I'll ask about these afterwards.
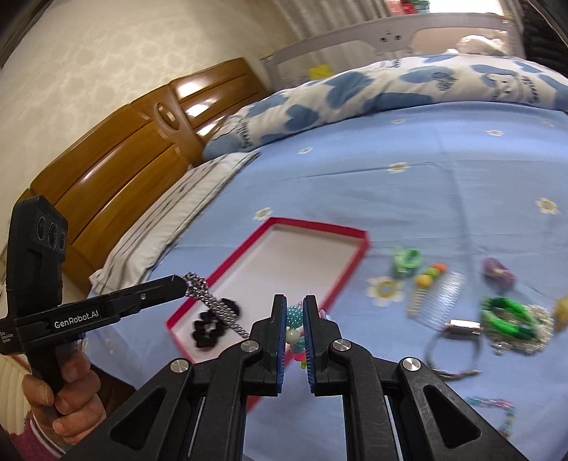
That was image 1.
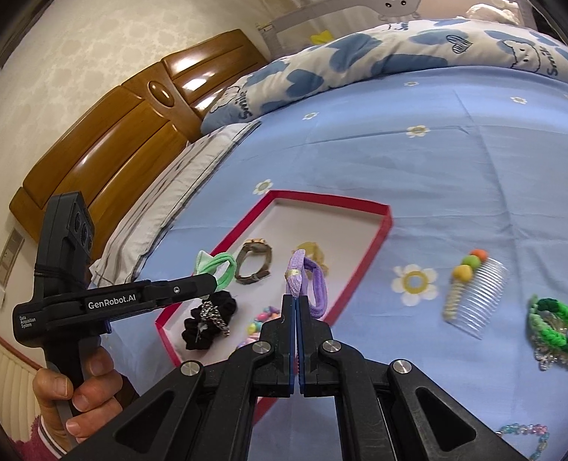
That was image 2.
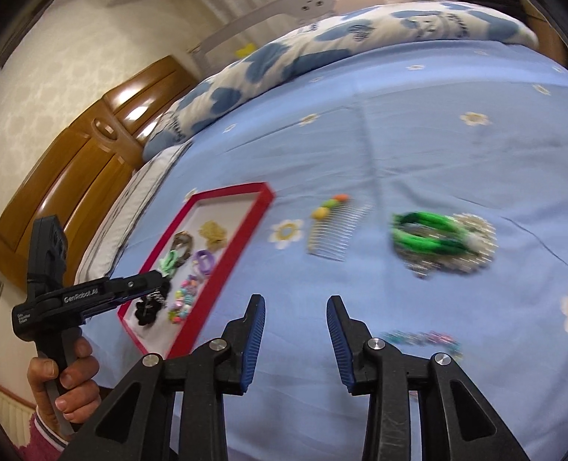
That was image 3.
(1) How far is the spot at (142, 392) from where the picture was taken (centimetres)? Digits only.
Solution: 4.9
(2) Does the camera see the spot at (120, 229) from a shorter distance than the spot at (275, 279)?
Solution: no
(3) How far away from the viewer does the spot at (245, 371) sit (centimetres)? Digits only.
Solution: 7.0
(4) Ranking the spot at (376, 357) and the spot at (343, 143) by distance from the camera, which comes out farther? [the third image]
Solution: spot at (343, 143)
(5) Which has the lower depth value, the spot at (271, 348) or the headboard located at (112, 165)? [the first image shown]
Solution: spot at (271, 348)
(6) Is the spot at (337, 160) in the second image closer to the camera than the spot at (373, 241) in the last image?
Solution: no
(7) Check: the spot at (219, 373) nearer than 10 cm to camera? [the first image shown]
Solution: yes
